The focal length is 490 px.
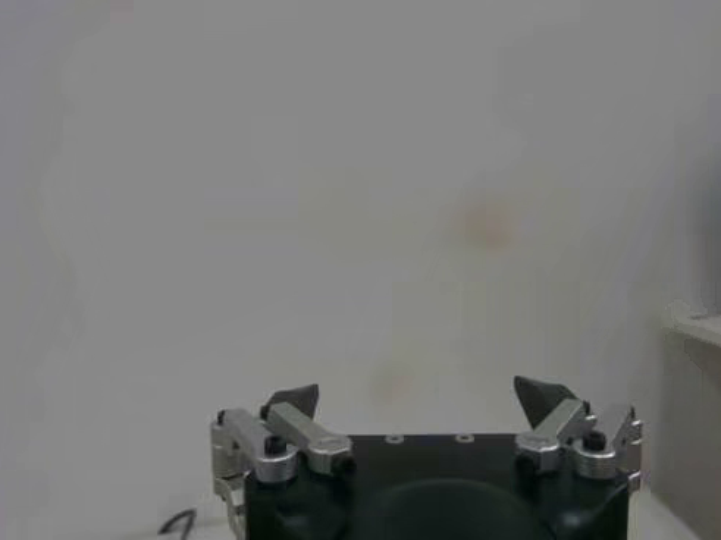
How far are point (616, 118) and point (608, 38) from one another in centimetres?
9.8

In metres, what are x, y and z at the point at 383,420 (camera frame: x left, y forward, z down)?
(-0.031, 0.626, 0.196)

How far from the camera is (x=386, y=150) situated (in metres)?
0.598

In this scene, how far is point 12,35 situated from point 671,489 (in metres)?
1.011

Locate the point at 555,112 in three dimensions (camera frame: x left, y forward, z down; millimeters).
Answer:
(-246, 594, -199)

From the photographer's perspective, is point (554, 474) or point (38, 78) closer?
point (554, 474)

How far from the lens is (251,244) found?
1.996ft

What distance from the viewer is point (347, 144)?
1.962 ft

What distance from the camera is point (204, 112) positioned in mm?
595

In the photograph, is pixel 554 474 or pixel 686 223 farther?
pixel 686 223

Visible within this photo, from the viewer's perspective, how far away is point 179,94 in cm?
59.3

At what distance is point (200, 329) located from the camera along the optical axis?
618 mm

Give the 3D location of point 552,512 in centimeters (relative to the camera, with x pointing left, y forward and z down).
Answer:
(-5.3, 12.7, 6.7)

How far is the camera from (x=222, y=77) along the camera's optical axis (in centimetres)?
59.1

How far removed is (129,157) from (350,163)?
263 mm

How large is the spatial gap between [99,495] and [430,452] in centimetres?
64.2

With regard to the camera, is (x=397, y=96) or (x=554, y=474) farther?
(x=397, y=96)

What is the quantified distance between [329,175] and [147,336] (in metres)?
0.303

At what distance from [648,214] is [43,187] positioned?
2.475 feet

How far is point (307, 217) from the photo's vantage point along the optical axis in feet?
1.987

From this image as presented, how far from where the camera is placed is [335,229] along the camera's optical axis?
0.607m
